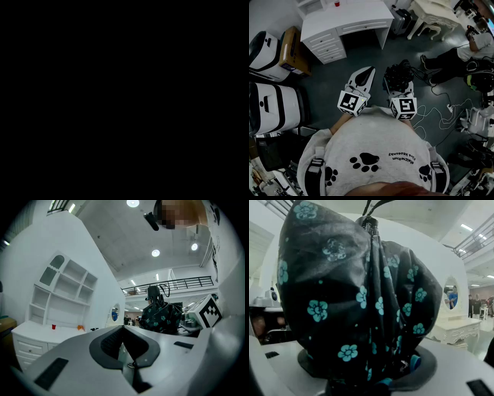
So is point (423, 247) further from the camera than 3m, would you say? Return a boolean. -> false
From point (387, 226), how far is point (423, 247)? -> 1.00m
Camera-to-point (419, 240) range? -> 1.45m
